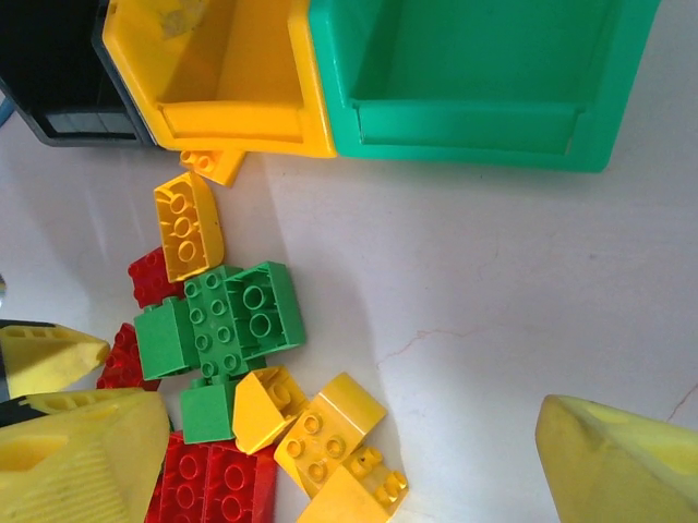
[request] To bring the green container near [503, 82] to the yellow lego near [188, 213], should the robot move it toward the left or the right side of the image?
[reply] left
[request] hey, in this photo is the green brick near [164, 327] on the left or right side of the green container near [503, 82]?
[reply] left
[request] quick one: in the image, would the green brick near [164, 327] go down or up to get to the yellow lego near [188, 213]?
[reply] up
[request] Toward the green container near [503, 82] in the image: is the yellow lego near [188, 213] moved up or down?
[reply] up
